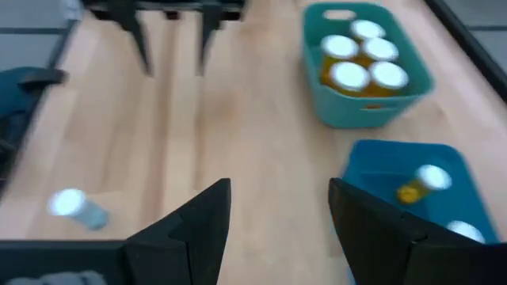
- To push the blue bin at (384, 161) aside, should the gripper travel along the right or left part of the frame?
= right
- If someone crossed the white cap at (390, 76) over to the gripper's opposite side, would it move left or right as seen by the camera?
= left
